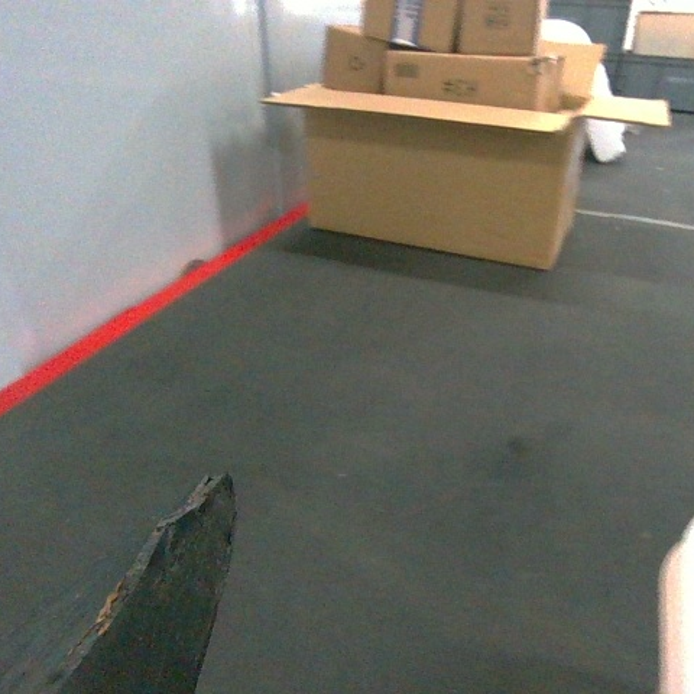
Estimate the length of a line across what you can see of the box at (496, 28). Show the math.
Real span ~ 12.4 cm
Opposite edges: (460, 28), (540, 28)
Span in pixels = 540 - 460 = 80 px
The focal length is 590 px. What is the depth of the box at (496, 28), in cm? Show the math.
Depth = focal length * real span / span in pixels = 590 * 12.4 / 80 = 91.5 cm
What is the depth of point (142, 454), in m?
0.568
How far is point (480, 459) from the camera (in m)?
0.579
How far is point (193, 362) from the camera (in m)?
0.711
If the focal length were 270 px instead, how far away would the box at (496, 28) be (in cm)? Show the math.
Depth = focal length * real span / span in pixels = 270 * 12.4 / 80 = 41.9 cm
